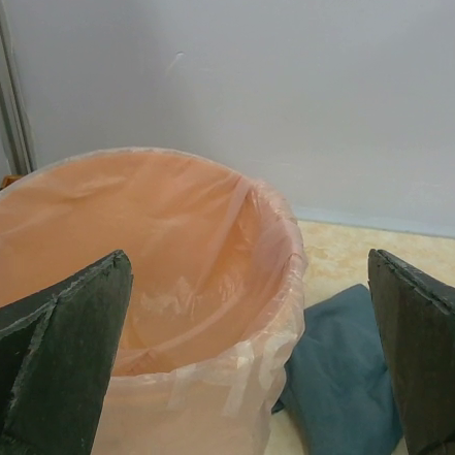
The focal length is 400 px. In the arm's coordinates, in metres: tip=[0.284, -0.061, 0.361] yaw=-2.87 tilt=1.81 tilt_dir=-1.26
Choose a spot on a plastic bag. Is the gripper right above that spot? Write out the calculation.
Plastic bag: pixel (208, 237)
Where the gripper would land: (215, 428)
Error right in the image ~ -0.019 m
Error up in the image ~ 0.201 m
Image right, in the arm's axes = (cos(yaw), sin(yaw)) = (cos(-2.87), sin(-2.87)) = (-0.963, -0.268)
Image up, in the arm's axes = (-sin(yaw), cos(yaw)) = (0.268, -0.963)
Move = error right * image right + error up * image up = -0.019 * (-0.963, -0.268) + 0.201 * (0.268, -0.963) = (0.072, -0.188) m
Target = tip + move = (0.284, -0.061) + (0.072, -0.188) = (0.356, -0.249) m
Distance to move = sqrt(0.072**2 + (-0.188)**2) = 0.201 m
Lined up (within 0.02 m)? 0.201 >= 0.02, so no
